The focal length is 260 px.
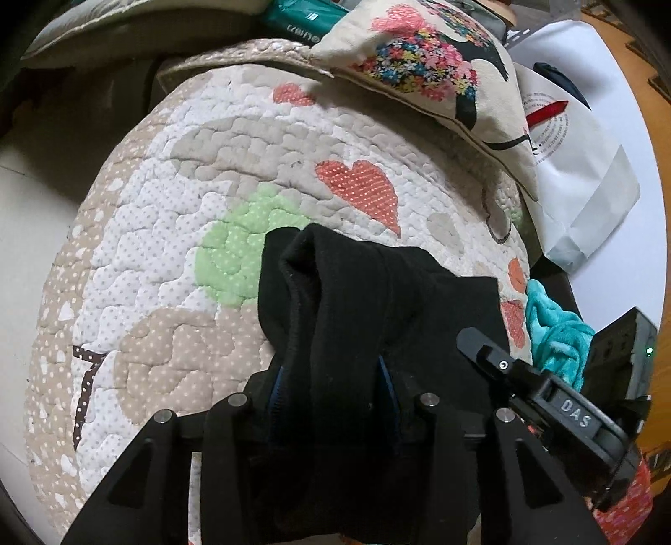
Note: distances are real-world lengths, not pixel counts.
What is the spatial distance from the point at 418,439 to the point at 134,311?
0.14m

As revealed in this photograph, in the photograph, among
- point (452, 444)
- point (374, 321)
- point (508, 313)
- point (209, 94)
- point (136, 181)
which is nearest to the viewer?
point (452, 444)

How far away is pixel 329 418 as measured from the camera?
0.259ft

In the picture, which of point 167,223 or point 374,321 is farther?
point 167,223

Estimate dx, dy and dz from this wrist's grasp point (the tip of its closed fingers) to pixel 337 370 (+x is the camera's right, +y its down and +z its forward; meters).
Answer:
(0.001, -0.004, -0.046)

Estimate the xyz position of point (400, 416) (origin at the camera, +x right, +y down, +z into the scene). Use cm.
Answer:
(2.0, 4.1, 6.9)

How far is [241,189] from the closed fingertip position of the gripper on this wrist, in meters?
0.12

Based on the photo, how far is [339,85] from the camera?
0.802ft

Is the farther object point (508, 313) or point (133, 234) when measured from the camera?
point (508, 313)

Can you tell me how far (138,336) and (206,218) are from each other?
79mm

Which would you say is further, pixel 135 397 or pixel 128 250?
pixel 128 250

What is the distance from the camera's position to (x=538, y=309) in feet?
1.12

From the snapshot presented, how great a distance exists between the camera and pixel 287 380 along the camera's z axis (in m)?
0.08

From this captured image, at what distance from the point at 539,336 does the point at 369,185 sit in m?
0.39

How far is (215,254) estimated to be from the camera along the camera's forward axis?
0.14 meters

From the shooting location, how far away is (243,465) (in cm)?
4.9

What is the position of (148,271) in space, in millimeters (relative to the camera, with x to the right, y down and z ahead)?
(-100, -5, 112)

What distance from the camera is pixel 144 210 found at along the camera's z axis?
0.12 meters

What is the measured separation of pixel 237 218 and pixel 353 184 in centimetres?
11.4

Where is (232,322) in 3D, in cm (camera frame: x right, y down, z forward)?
(-5.3, 2.1, 12.7)

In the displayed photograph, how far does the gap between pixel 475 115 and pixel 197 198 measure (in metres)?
0.30

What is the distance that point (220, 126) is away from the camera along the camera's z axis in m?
0.17

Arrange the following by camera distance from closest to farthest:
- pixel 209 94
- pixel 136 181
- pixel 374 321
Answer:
1. pixel 374 321
2. pixel 136 181
3. pixel 209 94

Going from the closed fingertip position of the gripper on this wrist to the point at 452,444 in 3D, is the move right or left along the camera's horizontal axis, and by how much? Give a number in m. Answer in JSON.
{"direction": "right", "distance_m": 0.032}

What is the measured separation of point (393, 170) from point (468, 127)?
0.393 ft

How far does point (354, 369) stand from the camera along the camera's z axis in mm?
89

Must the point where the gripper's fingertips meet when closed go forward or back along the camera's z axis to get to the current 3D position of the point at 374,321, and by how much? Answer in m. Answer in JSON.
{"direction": "back", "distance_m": 0.030}
